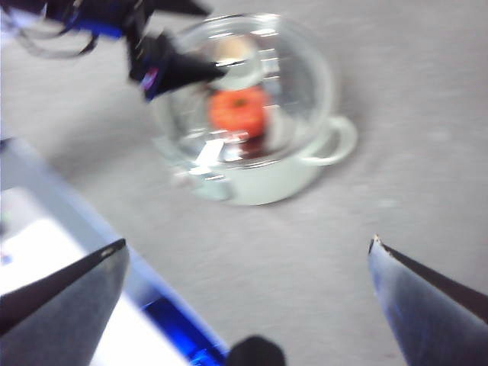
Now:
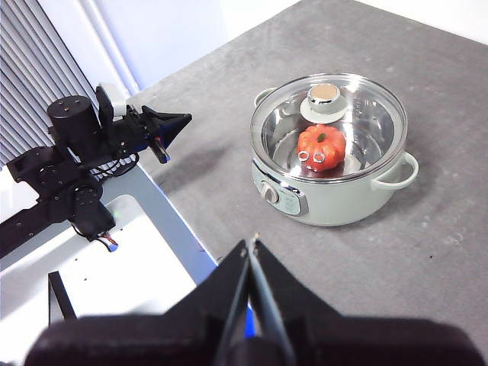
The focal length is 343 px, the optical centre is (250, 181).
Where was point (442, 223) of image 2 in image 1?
[378, 183]
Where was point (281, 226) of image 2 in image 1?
[209, 208]
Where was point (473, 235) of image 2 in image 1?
[410, 192]
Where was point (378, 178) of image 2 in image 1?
[309, 153]
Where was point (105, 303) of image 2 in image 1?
hidden
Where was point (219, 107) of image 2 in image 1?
[117, 62]
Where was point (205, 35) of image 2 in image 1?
out of view
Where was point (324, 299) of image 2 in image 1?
[263, 286]
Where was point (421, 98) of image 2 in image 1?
[349, 34]
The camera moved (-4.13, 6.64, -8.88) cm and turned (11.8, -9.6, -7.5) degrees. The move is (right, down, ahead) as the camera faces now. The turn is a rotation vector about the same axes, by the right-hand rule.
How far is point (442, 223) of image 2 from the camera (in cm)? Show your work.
Match in image 1: (378, 183)
Lens distortion: small
Corrected for the turn = (378, 183) rotated by (-11.8, 9.6, 7.5) degrees = (447, 281)
Parallax in y = 281 - 223 = 58 px
Pixels from centre = 281 - 181 = 100 px
Depth = (focal length * move down - pixels from centre * move ahead) / parallax = (343 * 6.64 - 100 * (-8.88)) / 58 = (2277.52 - (-888)) / 58 = 3165.52 / 58 = 54.6 cm
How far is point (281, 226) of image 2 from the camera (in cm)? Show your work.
Match in image 1: (209, 208)
Lens distortion: small
Corrected for the turn = (209, 208) rotated by (-11.8, 9.6, 7.5) degrees = (258, 279)
Parallax in y = 279 - 226 = 53 px
Pixels from centre = 279 - 181 = 98 px
Depth = (focal length * move down - pixels from centre * move ahead) / parallax = (343 * 6.64 - 98 * (-8.88)) / 53 = (2277.52 - (-870.24)) / 53 = 3147.76 / 53 = 59.4 cm
